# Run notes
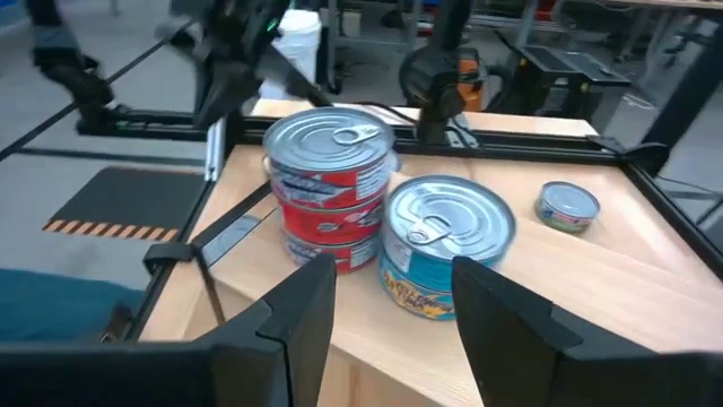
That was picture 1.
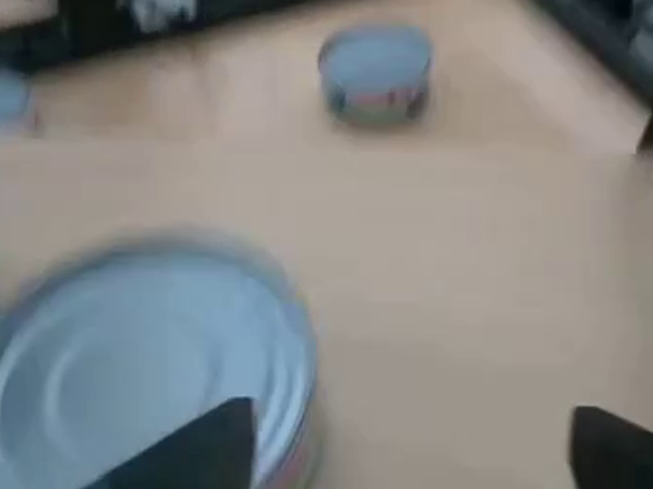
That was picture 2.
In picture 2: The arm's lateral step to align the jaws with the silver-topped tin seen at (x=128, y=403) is 6 cm to the left.
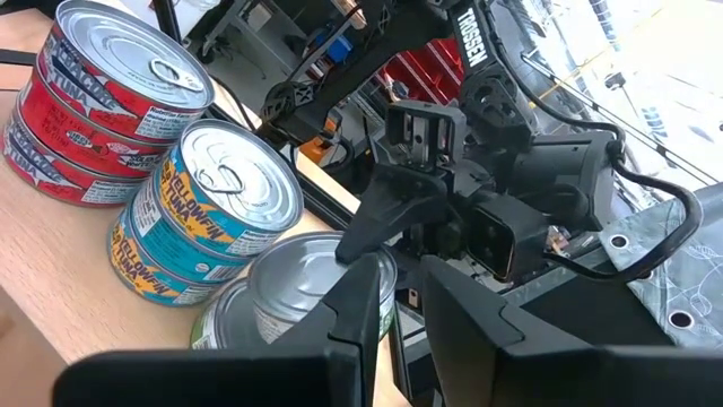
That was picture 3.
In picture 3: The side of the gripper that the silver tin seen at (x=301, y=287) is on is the left.
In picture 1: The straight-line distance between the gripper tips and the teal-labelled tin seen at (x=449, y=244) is 12 cm.
